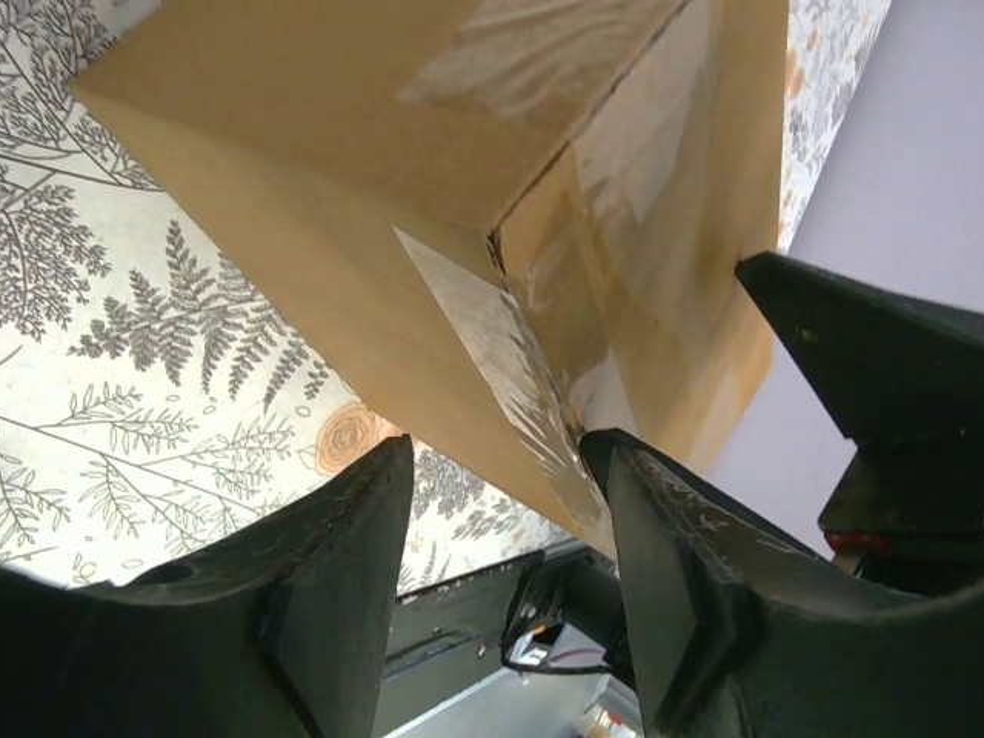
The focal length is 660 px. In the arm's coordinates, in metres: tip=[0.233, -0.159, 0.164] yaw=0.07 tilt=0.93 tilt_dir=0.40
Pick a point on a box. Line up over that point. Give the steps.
Box: at (475, 169)
Where the gripper would land: (168, 270)
Offset right in the image ≈ -0.001 m
Offset up in the image ≈ 0.065 m
Image right, in the arm's axes = (cos(yaw), sin(yaw)) = (cos(0.07), sin(0.07)) = (0.998, 0.070)
Image up, in the arm's axes = (-sin(yaw), cos(yaw)) = (-0.070, 0.998)
Move = offset right · image right + offset up · image up = -0.001 · (0.998, 0.070) + 0.065 · (-0.070, 0.998) = (-0.006, 0.065) m
New position = tip + move = (0.233, -0.159) + (-0.006, 0.065) = (0.227, -0.094) m
Length of the move = √((-0.006)² + 0.065²) = 0.065 m
Lined up before moving (within 0.02 m)? 0.065 ≥ 0.02, so no
